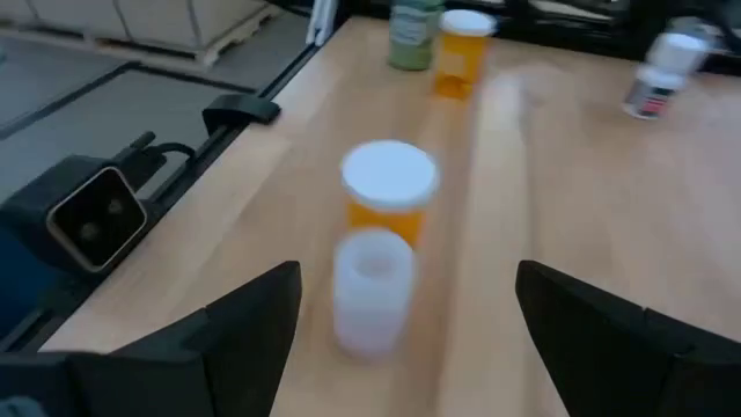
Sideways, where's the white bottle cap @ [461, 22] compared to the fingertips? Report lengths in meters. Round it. Just about 0.06 m right.
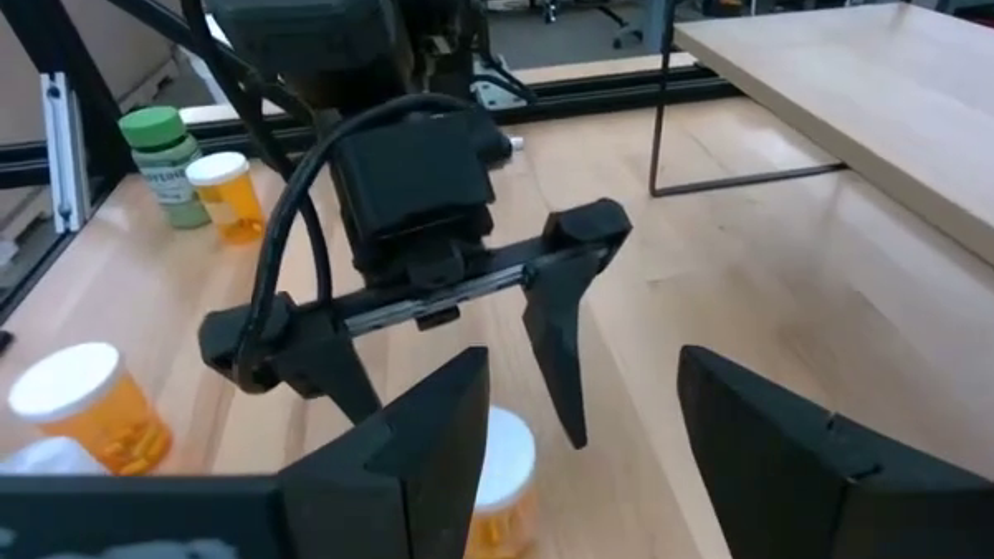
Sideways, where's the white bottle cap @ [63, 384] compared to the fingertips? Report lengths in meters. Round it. Just about 0.23 m left.
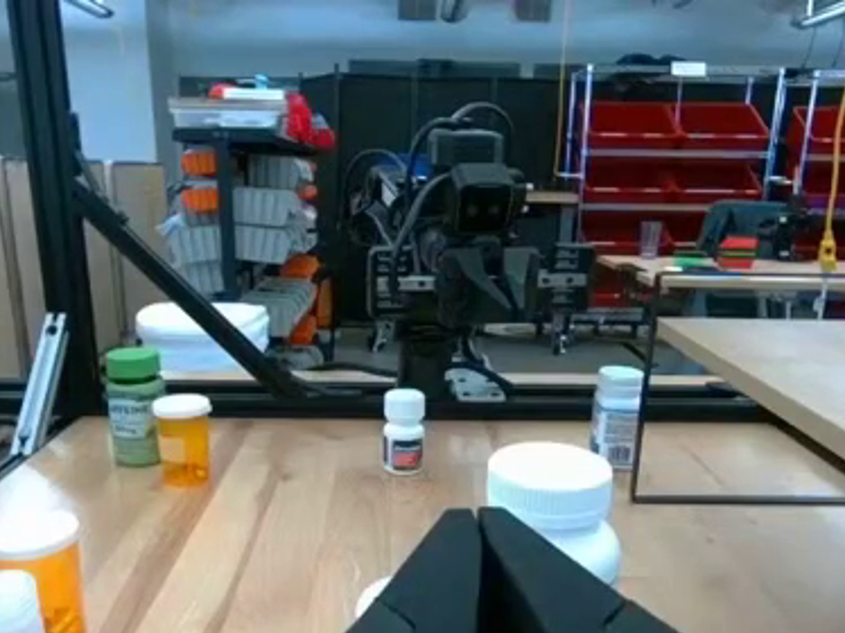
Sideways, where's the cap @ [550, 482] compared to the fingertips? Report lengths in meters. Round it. Just about 0.05 m right.
